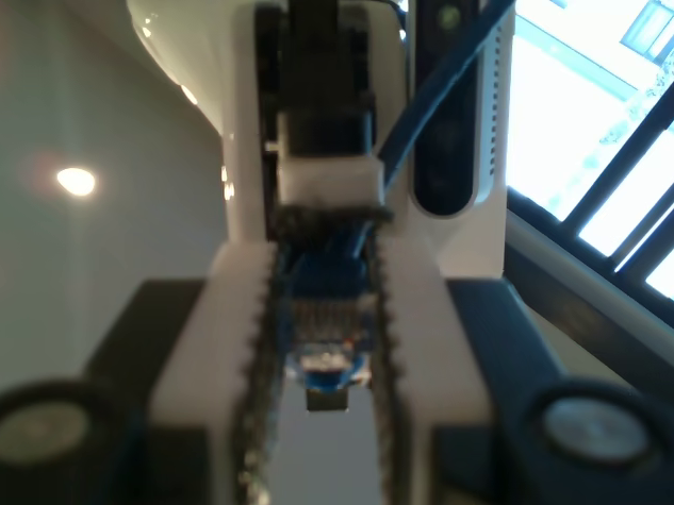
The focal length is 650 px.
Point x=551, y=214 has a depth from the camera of 8.3 feet.
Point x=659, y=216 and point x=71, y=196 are 7.0 feet apart.
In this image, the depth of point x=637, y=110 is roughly 7.9 feet.
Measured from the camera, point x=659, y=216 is 7.6 feet away.
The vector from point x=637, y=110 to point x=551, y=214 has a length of 1.6 feet.
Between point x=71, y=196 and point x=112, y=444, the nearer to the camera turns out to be point x=112, y=444.
